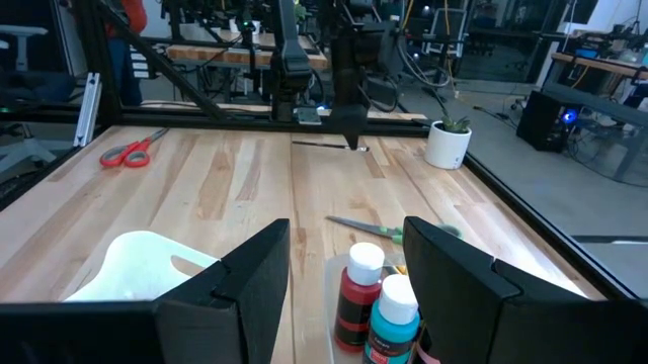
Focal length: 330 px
Determine the additional camera distance of the point at (375, 288) over the point at (490, 322). I need it in meters. Answer in a sentence.
Answer: Compared with the point at (490, 322), the point at (375, 288) is farther from the lens by 0.184 metres.
Tell me the distance between the point at (490, 322) and the point at (270, 168). I need it in meters. Answer in a sentence.
Answer: The actual distance between the point at (490, 322) and the point at (270, 168) is close to 0.532 metres.
Taking depth into account, what's the distance between the point at (375, 288) and the point at (498, 160) in meters? Answer in a sentence.
Answer: As the crow flies, the point at (375, 288) to the point at (498, 160) is 3.051 metres.
Which is nearer to the camera, would you say: the point at (270, 168) or the point at (498, 160)? Answer in a sentence.
Answer: For the point at (270, 168) versus the point at (498, 160), closer to the camera is the point at (270, 168).
I need to know which is nearer the camera, the point at (457, 292) or the point at (360, 308). Answer in a sentence.
Answer: Checking the point at (457, 292) against the point at (360, 308), the one with less depth is the point at (457, 292).
